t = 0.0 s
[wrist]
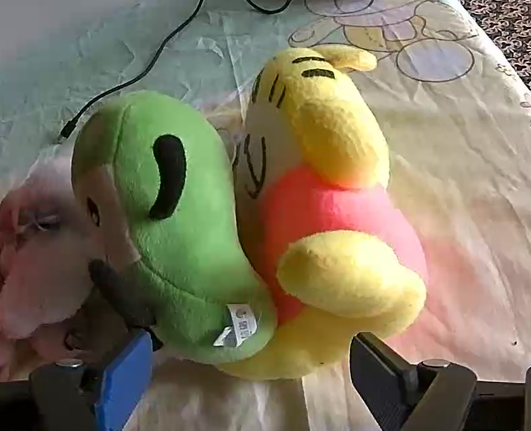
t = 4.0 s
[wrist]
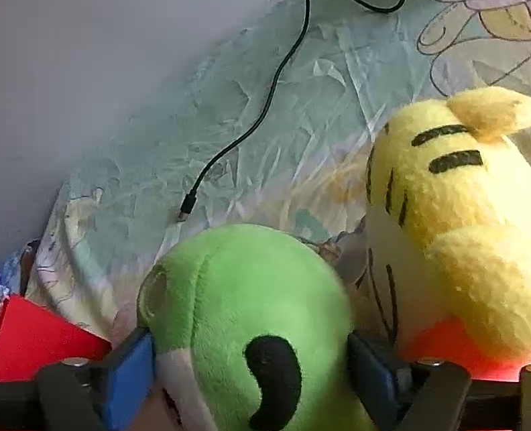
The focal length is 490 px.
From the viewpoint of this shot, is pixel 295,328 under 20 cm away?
Yes.

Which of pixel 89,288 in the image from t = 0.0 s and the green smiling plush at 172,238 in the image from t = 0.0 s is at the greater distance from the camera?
Pixel 89,288 in the image from t = 0.0 s.

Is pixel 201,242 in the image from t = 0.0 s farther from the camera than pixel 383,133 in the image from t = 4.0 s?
Yes.

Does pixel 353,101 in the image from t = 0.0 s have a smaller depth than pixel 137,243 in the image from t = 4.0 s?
Yes.

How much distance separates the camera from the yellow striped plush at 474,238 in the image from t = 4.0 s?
11.9 cm.

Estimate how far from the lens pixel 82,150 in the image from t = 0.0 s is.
21.8 cm.

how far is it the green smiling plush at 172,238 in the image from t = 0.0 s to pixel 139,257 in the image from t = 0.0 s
1.6 cm.

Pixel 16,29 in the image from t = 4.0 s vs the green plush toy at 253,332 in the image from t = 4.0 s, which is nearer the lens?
The green plush toy at 253,332 in the image from t = 4.0 s.

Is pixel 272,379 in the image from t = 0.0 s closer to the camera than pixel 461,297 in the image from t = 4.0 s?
No.

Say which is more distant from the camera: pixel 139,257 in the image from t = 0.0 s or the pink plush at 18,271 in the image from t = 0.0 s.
The pink plush at 18,271 in the image from t = 0.0 s.

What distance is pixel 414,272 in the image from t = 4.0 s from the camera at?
13.8 cm.

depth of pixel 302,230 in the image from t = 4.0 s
33.6 cm.

